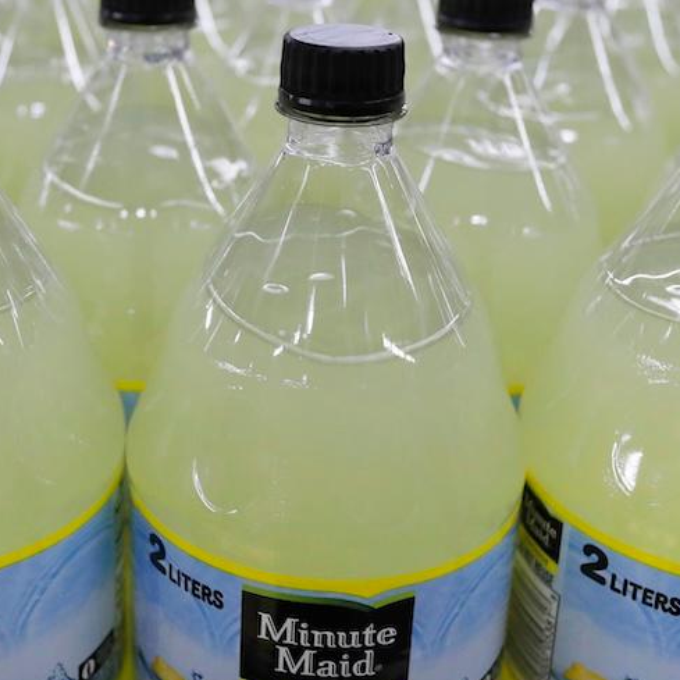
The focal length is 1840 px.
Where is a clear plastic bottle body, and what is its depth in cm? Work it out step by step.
Pixel: (138, 191)
Opposite edges: (121, 388), (162, 28)
Size in pixels = √((162 - 121)² + (388 - 28)²) = 362 px
True size ≈ 11.2 cm
Distance = focal length × true size / size in pixels = 1840 × 11.2 / 362 = 56.9 cm
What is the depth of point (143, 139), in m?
0.569
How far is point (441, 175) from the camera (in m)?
0.577
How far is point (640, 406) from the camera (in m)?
0.478
